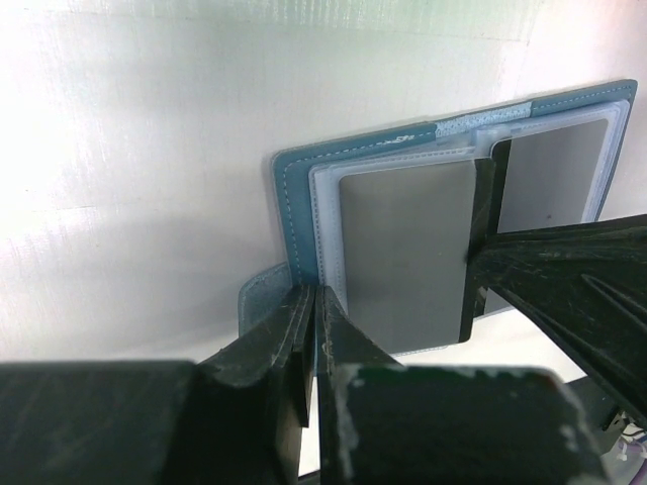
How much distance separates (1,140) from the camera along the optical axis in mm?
93

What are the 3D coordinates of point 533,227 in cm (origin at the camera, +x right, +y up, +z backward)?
(8.6, 0.8, -16.5)

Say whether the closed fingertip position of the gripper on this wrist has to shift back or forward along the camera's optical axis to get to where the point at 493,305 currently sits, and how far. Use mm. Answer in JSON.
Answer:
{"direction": "forward", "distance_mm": 37}

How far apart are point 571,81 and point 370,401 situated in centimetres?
16.3

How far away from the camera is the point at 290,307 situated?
113 millimetres

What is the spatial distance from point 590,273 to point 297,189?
0.305 ft

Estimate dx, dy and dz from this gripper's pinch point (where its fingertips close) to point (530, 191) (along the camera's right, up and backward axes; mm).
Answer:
(83, 38, -4)

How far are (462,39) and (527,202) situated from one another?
6.8 centimetres

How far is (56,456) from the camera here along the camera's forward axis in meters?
0.029

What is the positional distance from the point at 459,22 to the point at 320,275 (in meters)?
0.092

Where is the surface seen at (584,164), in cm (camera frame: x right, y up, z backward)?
(10.3, 3.3, -15.7)

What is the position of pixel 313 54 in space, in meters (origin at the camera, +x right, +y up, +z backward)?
(-0.004, 0.053, -0.109)

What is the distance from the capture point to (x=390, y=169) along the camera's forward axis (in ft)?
0.416

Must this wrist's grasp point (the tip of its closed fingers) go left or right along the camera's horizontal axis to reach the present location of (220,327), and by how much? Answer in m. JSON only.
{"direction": "left", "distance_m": 0.034}

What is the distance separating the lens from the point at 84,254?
11.3 cm

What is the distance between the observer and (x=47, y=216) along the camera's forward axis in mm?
105

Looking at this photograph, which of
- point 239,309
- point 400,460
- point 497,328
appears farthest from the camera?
point 497,328

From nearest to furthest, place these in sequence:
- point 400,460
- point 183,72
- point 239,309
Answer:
point 400,460, point 183,72, point 239,309

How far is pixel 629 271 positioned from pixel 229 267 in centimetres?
12.1

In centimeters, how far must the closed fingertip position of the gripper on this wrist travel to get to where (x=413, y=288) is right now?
3.9

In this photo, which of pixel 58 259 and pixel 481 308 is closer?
pixel 58 259

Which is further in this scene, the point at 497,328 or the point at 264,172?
the point at 497,328

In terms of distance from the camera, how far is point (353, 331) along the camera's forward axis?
9.5 centimetres

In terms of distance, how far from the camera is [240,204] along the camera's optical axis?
12.3cm

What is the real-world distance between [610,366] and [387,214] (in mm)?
82

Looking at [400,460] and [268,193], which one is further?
[268,193]

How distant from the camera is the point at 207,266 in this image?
0.130 metres
